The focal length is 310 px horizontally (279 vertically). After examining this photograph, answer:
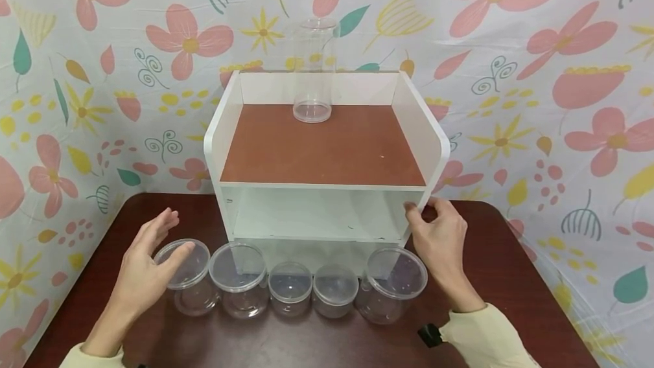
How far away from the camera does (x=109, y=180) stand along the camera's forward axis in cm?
68.7

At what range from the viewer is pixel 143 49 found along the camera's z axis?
50.4cm

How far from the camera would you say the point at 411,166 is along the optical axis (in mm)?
496

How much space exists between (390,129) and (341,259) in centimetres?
32.2

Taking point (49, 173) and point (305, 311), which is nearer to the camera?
point (49, 173)

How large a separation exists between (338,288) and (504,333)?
0.868 ft

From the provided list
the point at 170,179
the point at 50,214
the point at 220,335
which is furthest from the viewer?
the point at 170,179

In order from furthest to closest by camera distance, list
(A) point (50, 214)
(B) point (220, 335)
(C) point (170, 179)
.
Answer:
1. (C) point (170, 179)
2. (B) point (220, 335)
3. (A) point (50, 214)

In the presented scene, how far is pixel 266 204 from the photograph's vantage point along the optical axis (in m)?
0.601

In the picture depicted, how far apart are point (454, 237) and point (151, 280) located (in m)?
0.401

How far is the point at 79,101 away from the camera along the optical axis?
56.1 cm

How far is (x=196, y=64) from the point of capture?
1.741 ft

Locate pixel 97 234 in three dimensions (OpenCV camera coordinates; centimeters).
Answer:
(-53.8, 13.3, 66.5)

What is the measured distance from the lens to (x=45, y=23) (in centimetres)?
43.9

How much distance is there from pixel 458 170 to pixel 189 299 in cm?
69.3

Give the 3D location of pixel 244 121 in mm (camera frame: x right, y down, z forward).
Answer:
(-158, -133, 569)

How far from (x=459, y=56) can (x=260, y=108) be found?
0.370 metres

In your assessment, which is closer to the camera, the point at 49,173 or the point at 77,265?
the point at 49,173

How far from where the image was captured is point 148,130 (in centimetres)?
65.3

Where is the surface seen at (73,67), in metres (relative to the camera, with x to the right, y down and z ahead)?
(-0.481, -0.245, 0.515)

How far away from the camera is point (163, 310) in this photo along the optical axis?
591 millimetres

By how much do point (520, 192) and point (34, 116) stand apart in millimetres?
1025

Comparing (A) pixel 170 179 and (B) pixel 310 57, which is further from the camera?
(A) pixel 170 179
